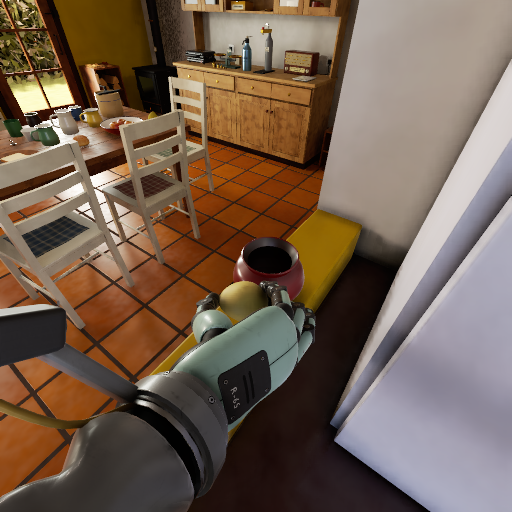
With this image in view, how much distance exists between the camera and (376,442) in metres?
0.33

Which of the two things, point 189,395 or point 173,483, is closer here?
point 173,483

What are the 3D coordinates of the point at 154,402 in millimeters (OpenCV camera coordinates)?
(-49, 71, 132)

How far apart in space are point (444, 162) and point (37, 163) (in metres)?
1.37

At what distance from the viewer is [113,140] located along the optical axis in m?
1.69

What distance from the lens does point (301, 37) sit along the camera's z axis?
9.525 ft

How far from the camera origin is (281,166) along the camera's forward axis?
3267 millimetres

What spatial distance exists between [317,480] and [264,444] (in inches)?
3.25

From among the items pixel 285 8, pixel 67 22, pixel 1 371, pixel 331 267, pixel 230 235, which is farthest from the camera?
pixel 67 22

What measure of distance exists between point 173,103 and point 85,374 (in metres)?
2.78

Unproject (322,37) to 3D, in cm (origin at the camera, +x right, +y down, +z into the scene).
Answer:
(68.5, -225.1, 279.4)

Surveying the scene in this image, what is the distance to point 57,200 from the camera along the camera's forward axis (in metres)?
2.59

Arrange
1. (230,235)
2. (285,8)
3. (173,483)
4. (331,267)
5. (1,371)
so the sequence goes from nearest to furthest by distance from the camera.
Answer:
(173,483) → (331,267) → (1,371) → (230,235) → (285,8)

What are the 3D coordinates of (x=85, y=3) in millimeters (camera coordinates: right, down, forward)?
(-2092, -3098, 3327)

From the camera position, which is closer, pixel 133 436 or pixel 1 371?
pixel 133 436

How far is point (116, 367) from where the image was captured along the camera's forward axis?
141.0 centimetres

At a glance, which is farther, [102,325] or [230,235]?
[230,235]

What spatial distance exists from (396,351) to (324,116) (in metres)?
3.33

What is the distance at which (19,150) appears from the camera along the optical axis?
1499mm

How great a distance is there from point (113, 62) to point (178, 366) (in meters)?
5.02

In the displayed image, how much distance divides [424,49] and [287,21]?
3.29m

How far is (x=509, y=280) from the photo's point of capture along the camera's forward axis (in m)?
0.15

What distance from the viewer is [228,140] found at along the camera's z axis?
139.76 inches
